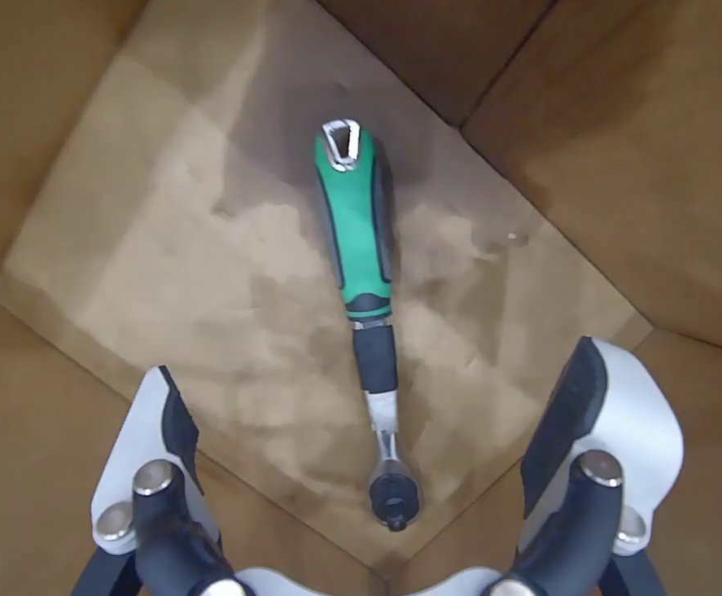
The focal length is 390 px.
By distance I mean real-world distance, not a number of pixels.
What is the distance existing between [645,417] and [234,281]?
0.608 ft

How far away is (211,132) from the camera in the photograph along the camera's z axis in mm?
196

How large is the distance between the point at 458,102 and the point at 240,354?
16.1 cm

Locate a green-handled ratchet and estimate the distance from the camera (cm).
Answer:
[358, 277], 17.9 cm

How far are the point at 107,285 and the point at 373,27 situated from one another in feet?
0.59

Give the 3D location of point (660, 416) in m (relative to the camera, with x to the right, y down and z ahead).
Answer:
(0.061, 0.024, 0.073)

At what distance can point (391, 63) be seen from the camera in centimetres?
17.7

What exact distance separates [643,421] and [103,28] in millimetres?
243

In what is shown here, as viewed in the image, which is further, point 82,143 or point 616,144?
point 82,143

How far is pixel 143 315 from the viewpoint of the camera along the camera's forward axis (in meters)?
0.21

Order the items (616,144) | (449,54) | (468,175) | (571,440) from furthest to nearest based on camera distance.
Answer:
(468,175) > (449,54) > (616,144) > (571,440)

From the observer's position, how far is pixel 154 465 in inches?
3.25

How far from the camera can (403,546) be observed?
0.23 meters

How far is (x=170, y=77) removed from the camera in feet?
0.63

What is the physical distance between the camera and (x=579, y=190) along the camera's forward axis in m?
0.14

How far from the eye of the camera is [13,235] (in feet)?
0.68

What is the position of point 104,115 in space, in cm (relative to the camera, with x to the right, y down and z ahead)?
(-12.4, -8.7, 19.7)

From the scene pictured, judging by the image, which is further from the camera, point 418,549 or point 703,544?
point 418,549
